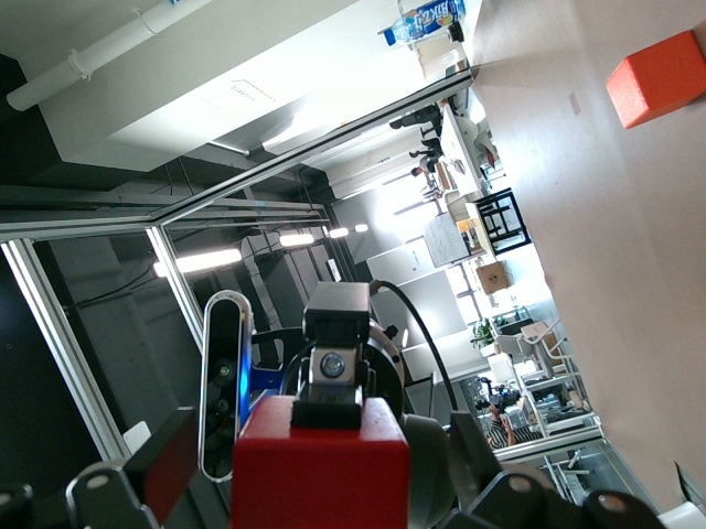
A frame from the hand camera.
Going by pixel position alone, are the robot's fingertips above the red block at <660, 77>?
no
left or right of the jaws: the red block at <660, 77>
right
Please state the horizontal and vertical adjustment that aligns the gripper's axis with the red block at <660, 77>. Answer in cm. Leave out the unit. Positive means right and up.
25.6, 18.9
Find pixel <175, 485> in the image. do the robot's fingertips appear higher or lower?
higher
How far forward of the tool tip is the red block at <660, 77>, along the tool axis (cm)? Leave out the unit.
19.5
